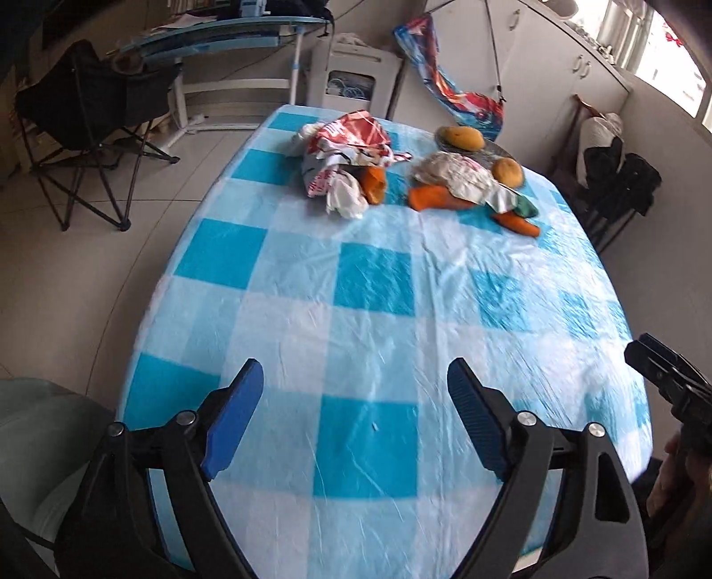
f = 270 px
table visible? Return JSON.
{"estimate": true}
